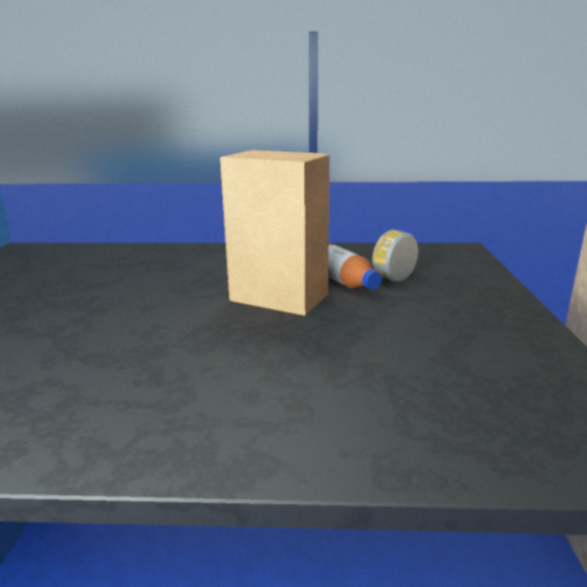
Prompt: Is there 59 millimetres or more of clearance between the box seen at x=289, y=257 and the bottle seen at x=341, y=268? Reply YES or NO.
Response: NO.

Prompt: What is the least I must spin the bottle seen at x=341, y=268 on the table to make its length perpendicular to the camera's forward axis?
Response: Around 58°.

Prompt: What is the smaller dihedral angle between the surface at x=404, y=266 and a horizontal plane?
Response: Around 90°.

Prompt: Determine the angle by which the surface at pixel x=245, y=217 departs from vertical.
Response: Around 0°.

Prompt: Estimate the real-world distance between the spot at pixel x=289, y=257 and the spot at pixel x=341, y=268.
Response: Around 132 millimetres.

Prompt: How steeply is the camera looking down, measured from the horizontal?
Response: Around 22°.

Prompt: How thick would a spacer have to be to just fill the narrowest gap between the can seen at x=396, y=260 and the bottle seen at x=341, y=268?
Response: Around 8 millimetres.

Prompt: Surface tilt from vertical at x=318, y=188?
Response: Around 0°.

